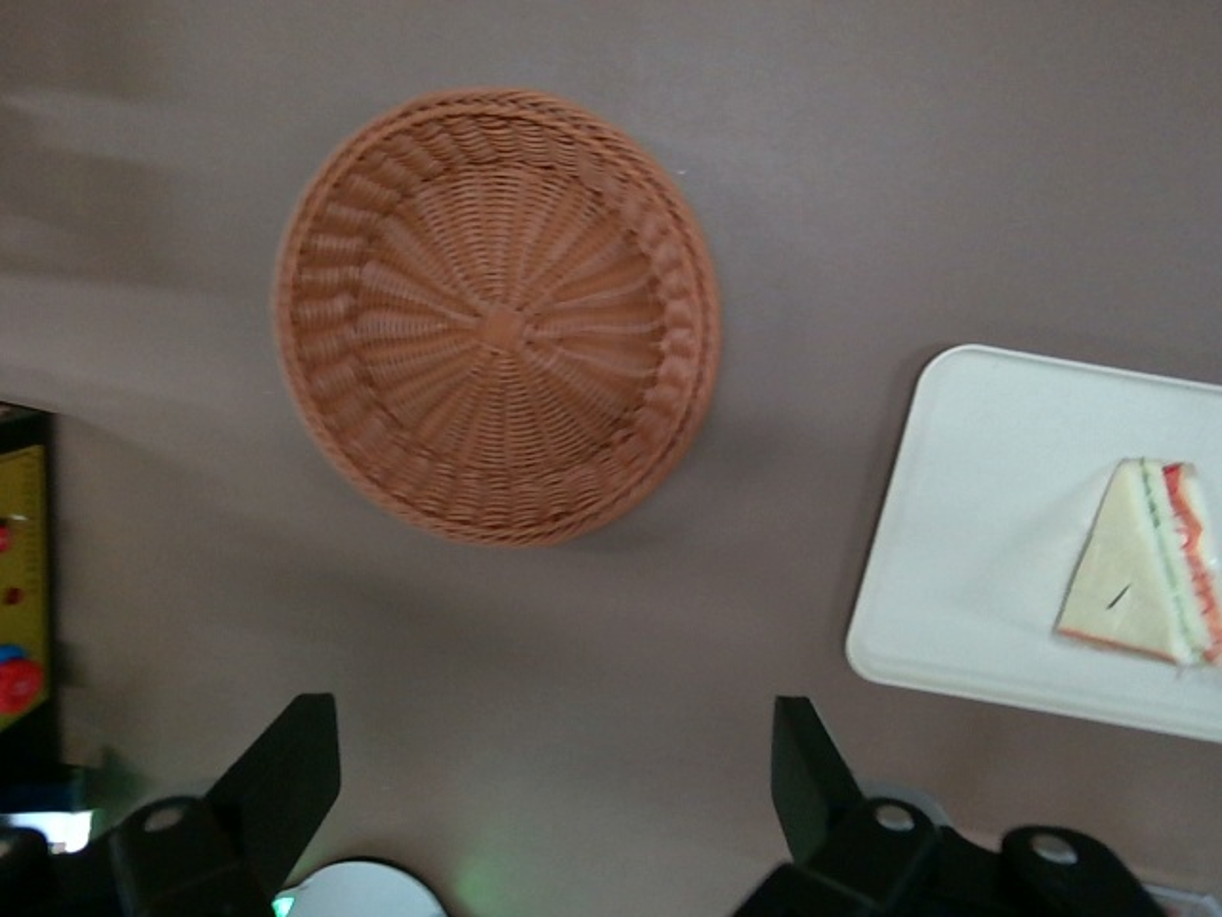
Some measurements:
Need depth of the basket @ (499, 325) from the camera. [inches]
20.3 in

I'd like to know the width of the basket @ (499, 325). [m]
0.290 m

